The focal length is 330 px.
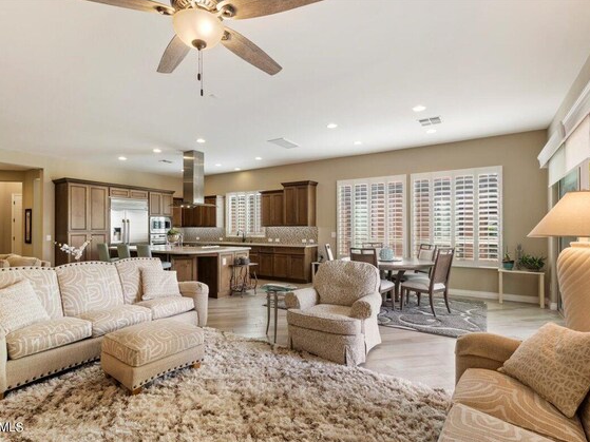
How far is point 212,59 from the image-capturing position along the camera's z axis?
317 centimetres

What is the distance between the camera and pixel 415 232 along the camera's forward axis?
6743 mm

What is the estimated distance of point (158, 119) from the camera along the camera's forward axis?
492 centimetres

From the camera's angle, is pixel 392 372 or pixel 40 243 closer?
pixel 392 372

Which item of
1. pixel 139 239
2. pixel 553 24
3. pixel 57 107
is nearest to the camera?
pixel 553 24

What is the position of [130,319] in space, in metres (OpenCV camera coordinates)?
(-1.65, 0.98, 3.23)

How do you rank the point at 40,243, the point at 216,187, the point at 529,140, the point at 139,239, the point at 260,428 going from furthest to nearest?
the point at 216,187, the point at 139,239, the point at 40,243, the point at 529,140, the point at 260,428

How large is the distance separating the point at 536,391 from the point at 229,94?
3.92 metres

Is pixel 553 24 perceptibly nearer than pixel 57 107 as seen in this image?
Yes

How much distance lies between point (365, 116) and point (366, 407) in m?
3.85

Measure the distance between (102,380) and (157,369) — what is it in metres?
0.57

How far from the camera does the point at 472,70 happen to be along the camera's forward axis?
3501 mm

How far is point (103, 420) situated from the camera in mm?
2165

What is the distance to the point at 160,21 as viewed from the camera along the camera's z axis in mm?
2598

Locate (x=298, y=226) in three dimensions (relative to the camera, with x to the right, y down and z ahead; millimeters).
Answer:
(72, 134, 8326)

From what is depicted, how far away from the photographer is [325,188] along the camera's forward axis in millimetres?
8061

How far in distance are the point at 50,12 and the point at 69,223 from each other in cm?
586

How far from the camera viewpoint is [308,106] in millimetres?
4451

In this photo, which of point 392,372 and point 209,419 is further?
point 392,372

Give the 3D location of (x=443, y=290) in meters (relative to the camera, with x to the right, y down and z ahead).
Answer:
(2.22, 1.04, 4.99)

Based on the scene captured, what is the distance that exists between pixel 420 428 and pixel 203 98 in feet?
13.3

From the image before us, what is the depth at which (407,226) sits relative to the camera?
685 cm

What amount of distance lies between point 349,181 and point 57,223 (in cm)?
678
